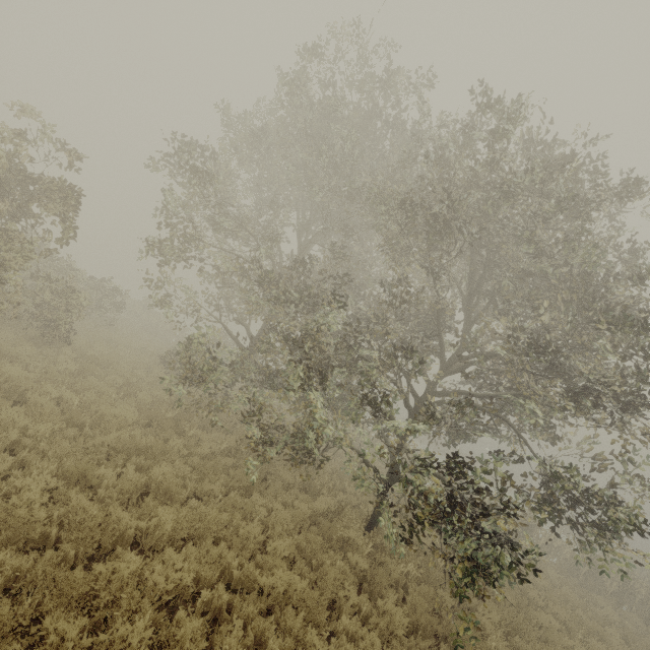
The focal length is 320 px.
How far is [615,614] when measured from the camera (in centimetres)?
1255

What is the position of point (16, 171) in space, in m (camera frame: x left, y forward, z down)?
(7.68, 8.10, -3.84)

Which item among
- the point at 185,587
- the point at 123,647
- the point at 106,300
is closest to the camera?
the point at 123,647

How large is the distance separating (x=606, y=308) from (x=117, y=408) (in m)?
12.3

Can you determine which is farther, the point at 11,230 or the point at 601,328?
the point at 11,230

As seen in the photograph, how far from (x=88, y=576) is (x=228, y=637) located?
2.01m

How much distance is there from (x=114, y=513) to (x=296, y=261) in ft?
25.7

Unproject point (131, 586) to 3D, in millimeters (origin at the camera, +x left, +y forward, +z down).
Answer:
(2491, 4184, 3366)

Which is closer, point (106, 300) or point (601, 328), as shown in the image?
point (601, 328)

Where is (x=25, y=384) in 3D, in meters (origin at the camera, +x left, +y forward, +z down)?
(7.34, 7.98, 1.46)

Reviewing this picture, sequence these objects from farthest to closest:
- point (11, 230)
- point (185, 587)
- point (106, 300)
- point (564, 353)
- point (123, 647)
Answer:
point (106, 300)
point (11, 230)
point (564, 353)
point (185, 587)
point (123, 647)

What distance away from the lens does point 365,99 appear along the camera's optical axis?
39.2 ft

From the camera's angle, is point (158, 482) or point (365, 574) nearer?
point (158, 482)

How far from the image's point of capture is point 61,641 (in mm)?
3463

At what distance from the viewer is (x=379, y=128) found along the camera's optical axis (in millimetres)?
12664

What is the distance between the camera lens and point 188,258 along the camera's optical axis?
12336 mm

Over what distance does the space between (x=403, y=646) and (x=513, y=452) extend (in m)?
4.44

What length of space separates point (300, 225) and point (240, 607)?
12.5 meters

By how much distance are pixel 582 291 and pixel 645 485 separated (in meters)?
4.29

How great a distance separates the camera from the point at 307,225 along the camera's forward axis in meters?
15.1

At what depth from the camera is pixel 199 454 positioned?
956 centimetres

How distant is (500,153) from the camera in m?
7.34

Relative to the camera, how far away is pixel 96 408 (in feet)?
28.1
